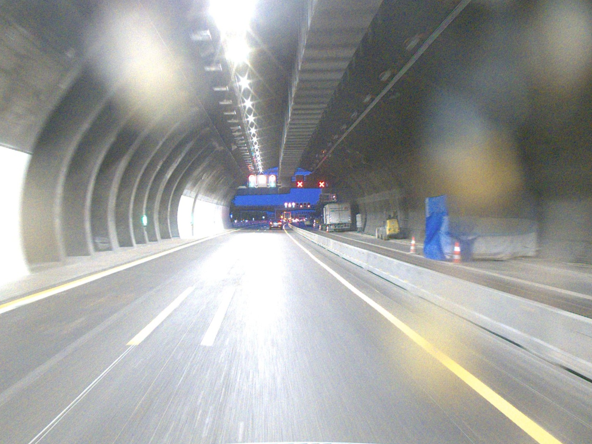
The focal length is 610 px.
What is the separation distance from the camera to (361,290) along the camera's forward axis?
43.3 feet

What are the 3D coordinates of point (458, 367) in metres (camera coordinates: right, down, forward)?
(1.68, 1.44, 6.38)

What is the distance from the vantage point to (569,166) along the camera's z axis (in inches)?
828

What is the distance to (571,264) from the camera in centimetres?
1988

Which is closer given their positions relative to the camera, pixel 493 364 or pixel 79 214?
pixel 493 364

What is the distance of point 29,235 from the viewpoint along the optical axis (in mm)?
18036

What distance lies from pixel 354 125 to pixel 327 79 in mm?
17297

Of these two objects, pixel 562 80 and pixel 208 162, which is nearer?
pixel 562 80

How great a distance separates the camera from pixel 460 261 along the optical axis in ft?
69.1

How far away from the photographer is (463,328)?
28.6ft

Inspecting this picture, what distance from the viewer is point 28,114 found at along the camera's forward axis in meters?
14.3

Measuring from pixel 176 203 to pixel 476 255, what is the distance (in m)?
25.4

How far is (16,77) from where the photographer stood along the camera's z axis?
1275cm

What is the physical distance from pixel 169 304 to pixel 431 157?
2657 cm

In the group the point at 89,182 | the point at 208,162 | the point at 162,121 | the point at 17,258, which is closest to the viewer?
the point at 17,258

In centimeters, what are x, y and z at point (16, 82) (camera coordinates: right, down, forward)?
(-598, -285, 1281)

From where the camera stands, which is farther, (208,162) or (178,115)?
(208,162)

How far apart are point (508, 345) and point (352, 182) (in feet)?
191

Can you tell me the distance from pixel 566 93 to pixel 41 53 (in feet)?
48.4

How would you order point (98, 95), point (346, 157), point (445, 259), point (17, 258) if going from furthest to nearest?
1. point (346, 157)
2. point (445, 259)
3. point (98, 95)
4. point (17, 258)

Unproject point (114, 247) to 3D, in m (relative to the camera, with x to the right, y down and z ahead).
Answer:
(-7.38, 1.00, 24.52)

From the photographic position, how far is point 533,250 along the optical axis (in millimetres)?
23056

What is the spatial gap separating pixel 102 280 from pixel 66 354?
8.15 meters
